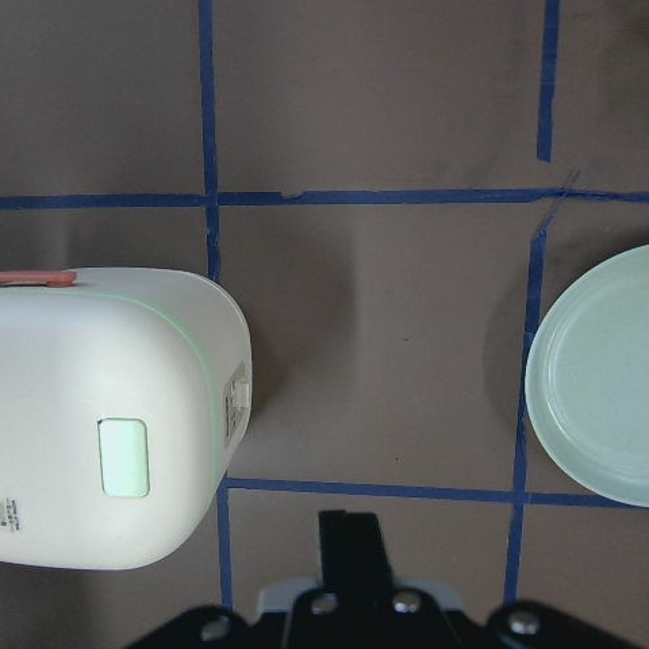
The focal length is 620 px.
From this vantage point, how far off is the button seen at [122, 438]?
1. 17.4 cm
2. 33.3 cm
2
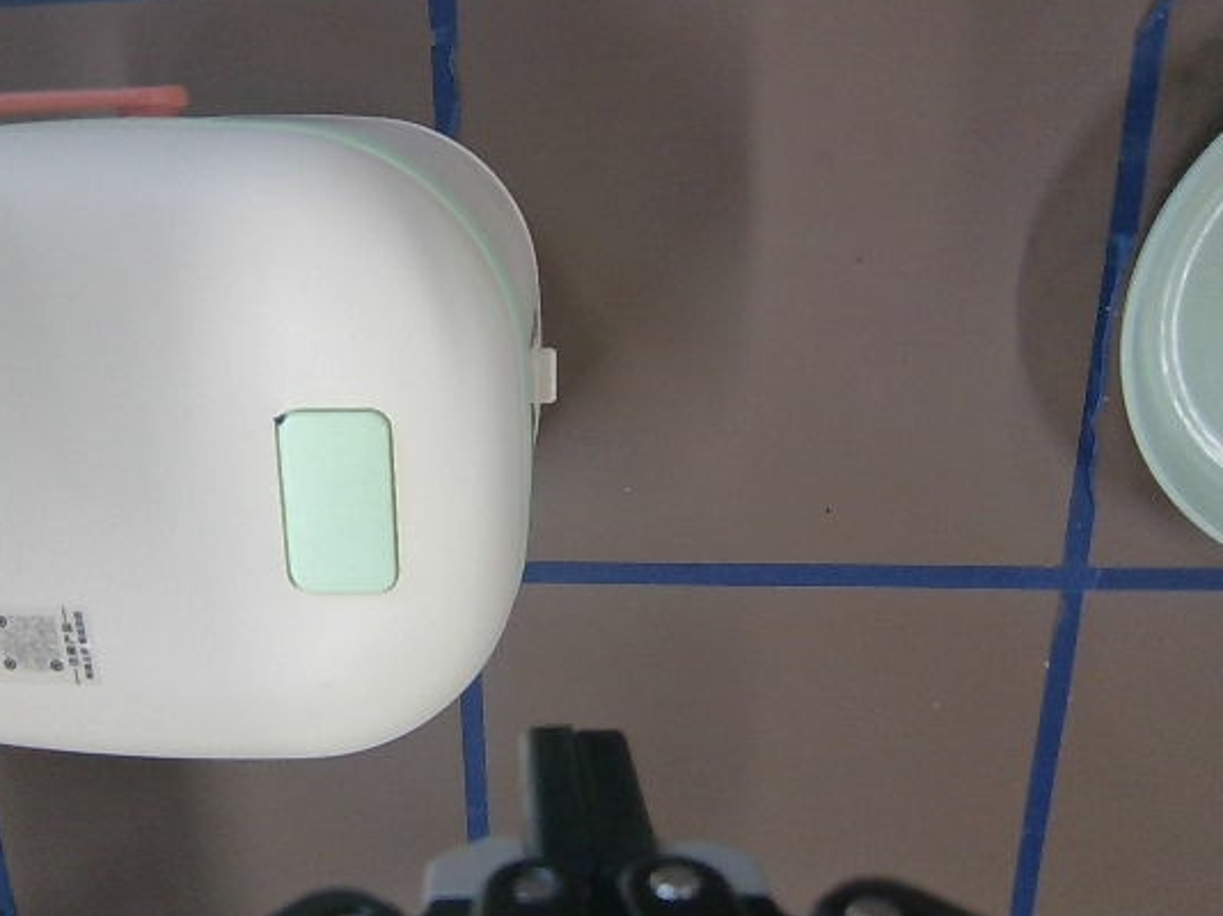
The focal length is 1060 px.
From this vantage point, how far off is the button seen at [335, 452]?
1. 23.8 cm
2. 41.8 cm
1
